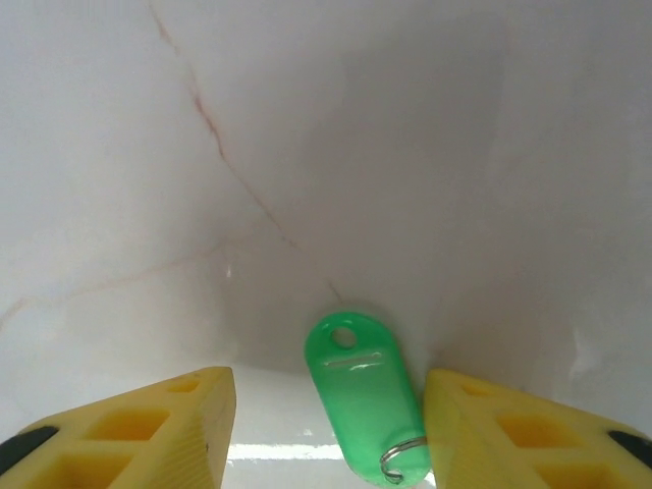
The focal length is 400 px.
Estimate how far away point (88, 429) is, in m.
0.064
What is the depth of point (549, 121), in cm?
6.8
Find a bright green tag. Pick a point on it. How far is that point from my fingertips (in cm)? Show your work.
Where the fingertips would meet: at (329, 387), depth ≈ 9.4 cm
Bright green tag: at (357, 367), depth ≈ 9.1 cm
Ahead = object depth - fingertip depth = 9.1 - 9.4 = -0.3 cm
Right of the fingertips ≈ 0.6 cm
Down from the fingertips ≈ -0.6 cm
Straight-line distance = √(ahead² + right² + down²) = √((-0.3)² + 0.6² + (-0.6)²) = 0.9 cm
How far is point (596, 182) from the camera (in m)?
0.070
